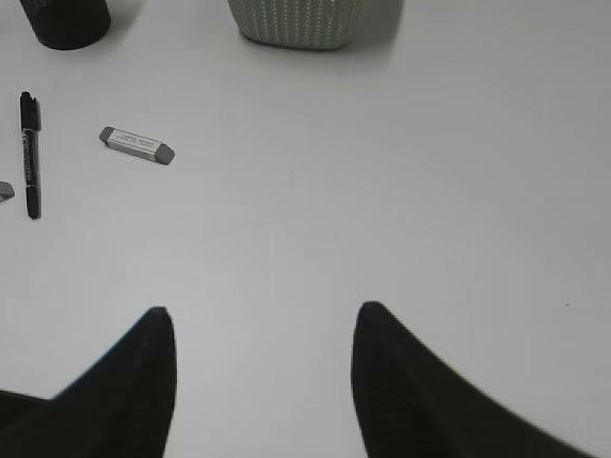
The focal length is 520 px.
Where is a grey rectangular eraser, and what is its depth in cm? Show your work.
Pixel: (140, 146)
Opposite edges: (100, 135), (174, 156)
Apparent size = √((174 - 100)² + (156 - 135)²) = 77 px
Actual size ≈ 6.7 cm
Depth = focal length · actual size / apparent size = 520 · 6.7 / 77 = 45.2 cm
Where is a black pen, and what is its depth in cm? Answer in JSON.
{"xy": [29, 104], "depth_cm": 47.4}
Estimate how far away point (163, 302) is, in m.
0.38
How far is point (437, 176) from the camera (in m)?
0.44
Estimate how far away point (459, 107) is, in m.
0.48
